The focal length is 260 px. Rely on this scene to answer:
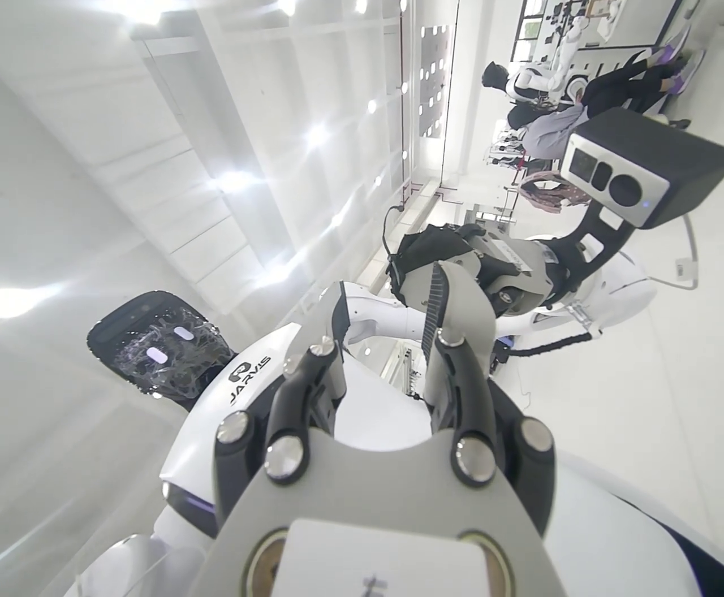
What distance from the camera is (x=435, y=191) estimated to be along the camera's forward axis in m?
7.011

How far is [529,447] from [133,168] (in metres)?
3.753

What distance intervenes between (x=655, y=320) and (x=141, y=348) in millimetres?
2249

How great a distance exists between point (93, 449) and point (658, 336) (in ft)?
16.504

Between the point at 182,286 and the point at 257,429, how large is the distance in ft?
14.289

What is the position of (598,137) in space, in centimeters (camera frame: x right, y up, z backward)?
(11.7, 7.7, -13.7)

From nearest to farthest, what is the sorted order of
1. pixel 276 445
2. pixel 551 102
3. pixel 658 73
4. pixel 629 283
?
pixel 276 445, pixel 629 283, pixel 658 73, pixel 551 102

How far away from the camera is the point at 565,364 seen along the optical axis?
2.374 m

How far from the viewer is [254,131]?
3241 mm

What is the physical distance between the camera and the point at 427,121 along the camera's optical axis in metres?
6.425

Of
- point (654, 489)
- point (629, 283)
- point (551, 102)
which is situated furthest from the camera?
point (551, 102)

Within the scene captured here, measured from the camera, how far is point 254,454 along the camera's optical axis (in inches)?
2.47

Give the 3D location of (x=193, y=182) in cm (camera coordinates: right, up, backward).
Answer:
(-225.4, 115.2, -298.7)

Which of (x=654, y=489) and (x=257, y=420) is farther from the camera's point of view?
(x=654, y=489)

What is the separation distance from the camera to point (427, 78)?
588.0cm

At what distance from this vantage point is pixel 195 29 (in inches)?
99.66

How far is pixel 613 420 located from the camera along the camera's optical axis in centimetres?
154.8

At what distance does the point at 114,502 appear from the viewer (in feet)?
9.711

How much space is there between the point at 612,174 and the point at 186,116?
383.9 centimetres

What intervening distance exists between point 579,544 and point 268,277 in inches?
174.90

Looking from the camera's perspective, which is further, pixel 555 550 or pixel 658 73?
pixel 658 73

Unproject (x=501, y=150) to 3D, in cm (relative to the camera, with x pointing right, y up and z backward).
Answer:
(269.5, 296.0, -574.8)
